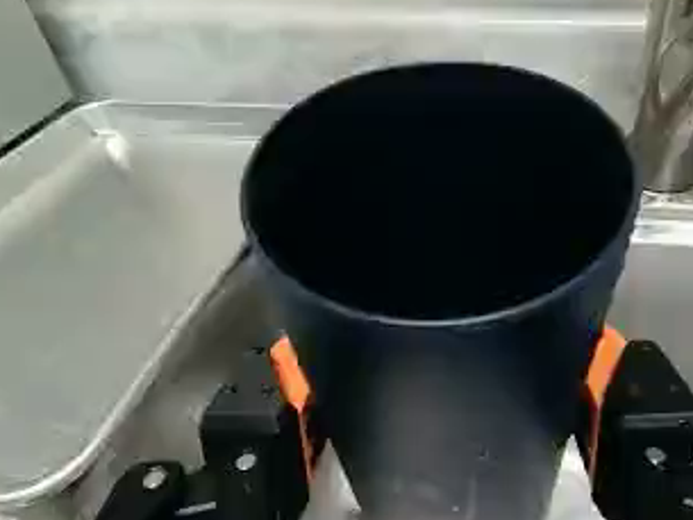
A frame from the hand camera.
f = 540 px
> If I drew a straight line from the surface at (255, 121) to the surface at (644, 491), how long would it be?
42.9 cm
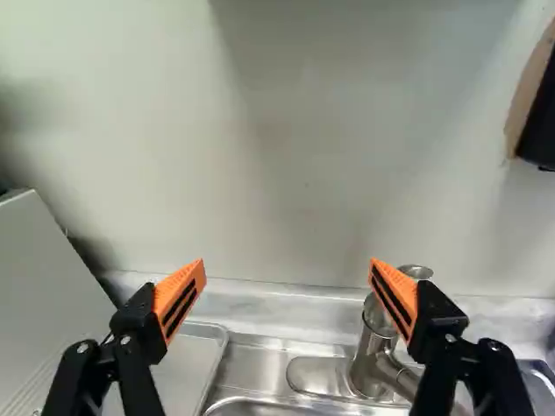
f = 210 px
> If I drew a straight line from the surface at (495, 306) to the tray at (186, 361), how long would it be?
55.0 cm
